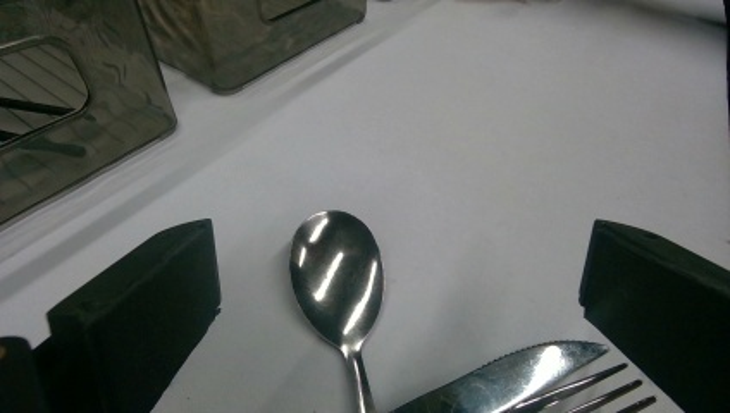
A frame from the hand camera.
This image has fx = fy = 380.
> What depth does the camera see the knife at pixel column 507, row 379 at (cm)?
12.6
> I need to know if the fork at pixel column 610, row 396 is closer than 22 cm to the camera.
Yep
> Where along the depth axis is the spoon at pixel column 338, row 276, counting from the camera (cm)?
13.9
